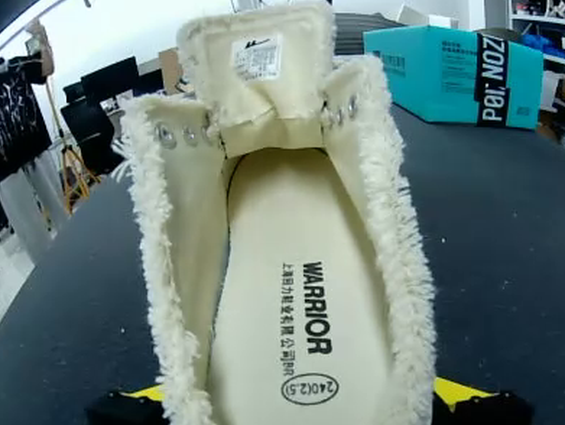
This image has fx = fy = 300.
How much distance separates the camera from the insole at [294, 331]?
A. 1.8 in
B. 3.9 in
B
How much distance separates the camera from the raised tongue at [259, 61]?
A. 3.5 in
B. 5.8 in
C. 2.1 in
B
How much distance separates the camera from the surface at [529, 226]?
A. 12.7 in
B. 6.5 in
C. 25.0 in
B
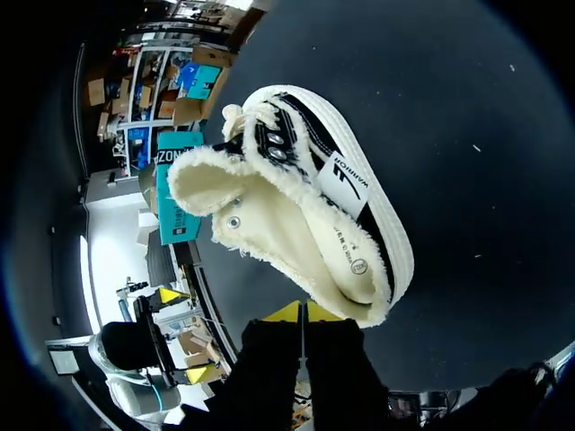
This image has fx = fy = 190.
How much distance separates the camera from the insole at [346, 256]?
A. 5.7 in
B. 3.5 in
A
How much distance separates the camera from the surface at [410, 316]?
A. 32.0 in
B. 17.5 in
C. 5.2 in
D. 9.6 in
C
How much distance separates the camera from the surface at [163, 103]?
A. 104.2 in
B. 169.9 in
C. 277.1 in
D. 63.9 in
D
